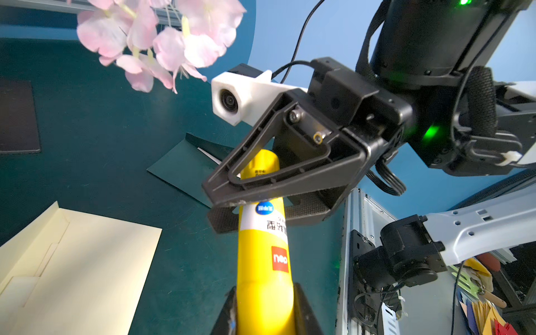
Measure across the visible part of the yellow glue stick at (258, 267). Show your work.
Real size ≈ 2.5 cm
Edge pixels: (237, 268), (290, 266)
Apparent size = √((290 - 237)² + (268 - 266)²) = 53 px
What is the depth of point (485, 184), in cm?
49.2
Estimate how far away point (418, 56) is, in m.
0.111
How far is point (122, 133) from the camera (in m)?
0.305
